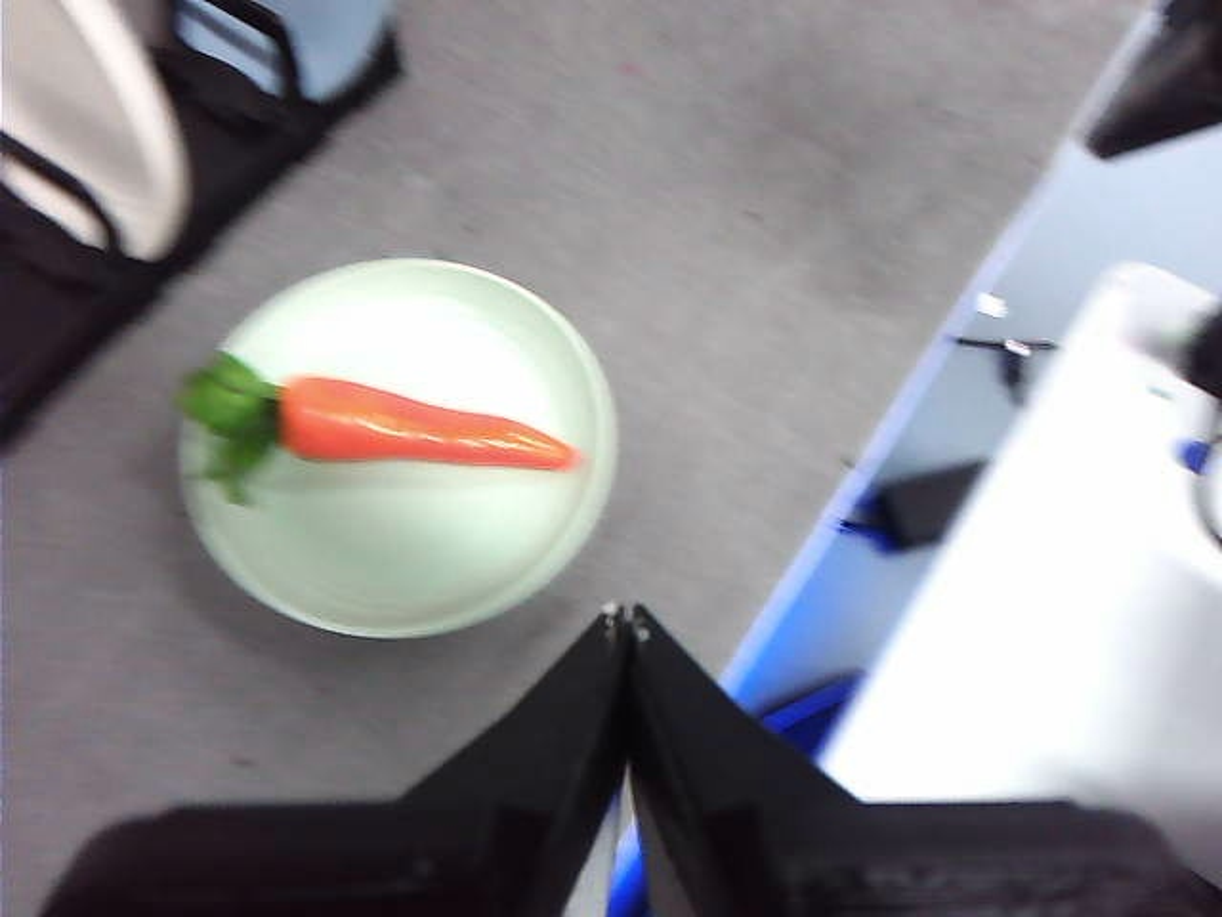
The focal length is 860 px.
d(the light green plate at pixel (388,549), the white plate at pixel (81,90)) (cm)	26.5
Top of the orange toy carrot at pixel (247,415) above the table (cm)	5.4
